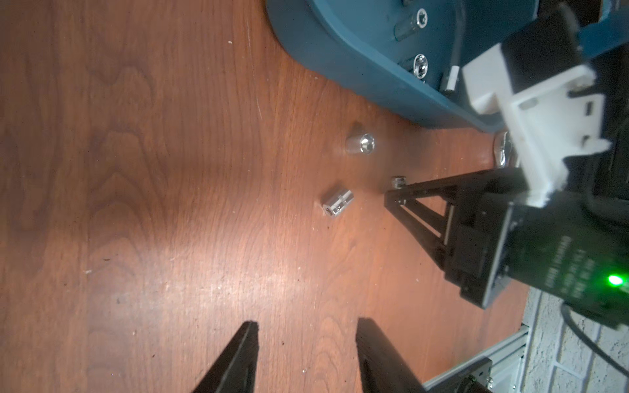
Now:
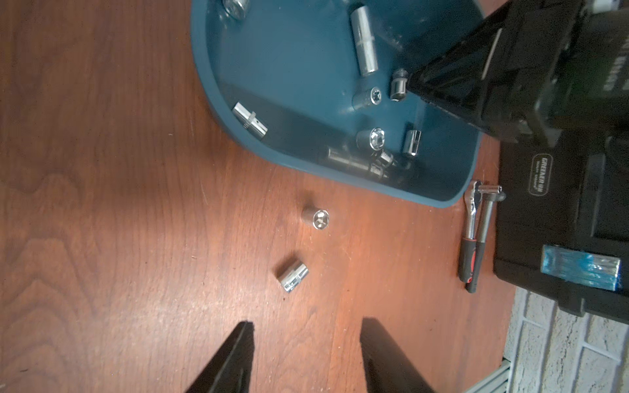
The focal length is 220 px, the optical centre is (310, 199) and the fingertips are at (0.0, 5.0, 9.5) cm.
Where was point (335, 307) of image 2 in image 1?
[372, 243]
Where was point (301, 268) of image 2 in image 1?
[347, 193]
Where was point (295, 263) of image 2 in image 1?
[340, 190]
